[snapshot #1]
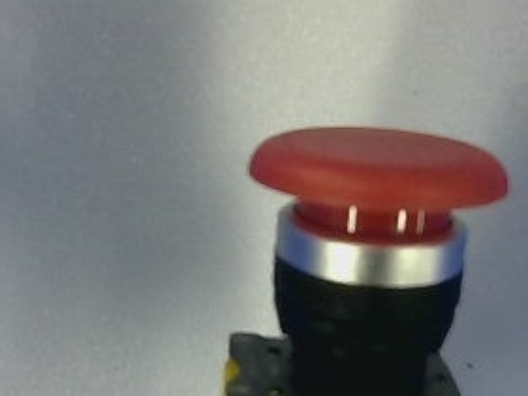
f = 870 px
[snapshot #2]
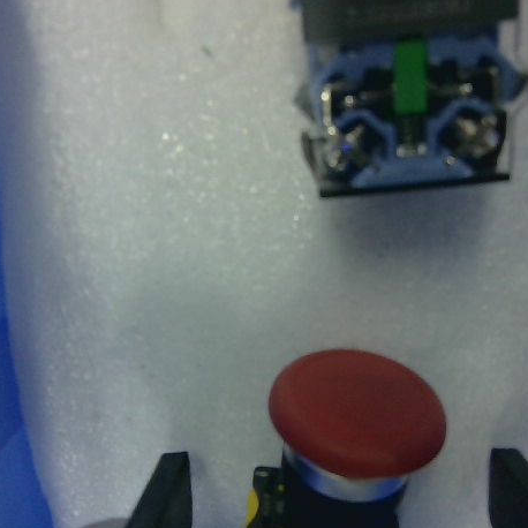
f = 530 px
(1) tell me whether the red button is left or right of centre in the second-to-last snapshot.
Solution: right
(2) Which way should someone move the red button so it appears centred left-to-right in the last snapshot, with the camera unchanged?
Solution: left
